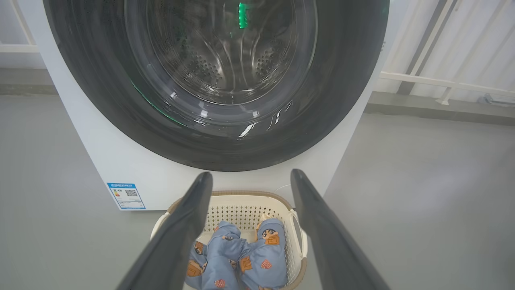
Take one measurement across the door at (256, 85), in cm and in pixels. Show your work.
Physical size ≈ 45.8 cm
Edge pixels: (79, 85), (366, 85)
Size in the image = 366 - 79 = 287 px
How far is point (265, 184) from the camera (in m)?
0.52
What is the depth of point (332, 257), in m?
0.07
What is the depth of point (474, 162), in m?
0.92
